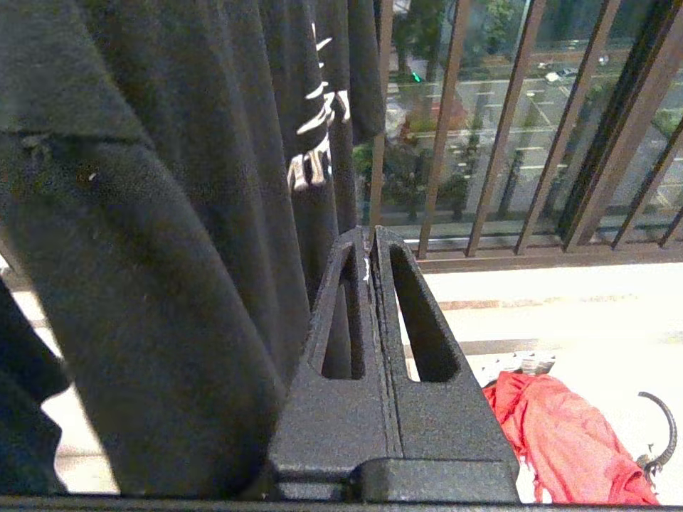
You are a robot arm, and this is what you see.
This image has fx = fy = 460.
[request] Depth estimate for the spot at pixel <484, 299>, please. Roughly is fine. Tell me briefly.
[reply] 1.2m or so.
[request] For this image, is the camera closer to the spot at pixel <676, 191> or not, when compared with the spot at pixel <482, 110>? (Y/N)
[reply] N
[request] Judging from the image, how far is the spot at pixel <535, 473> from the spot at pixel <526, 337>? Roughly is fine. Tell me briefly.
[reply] roughly 0.6m
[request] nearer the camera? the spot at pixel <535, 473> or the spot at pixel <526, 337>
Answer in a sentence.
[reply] The spot at pixel <535, 473> is closer.
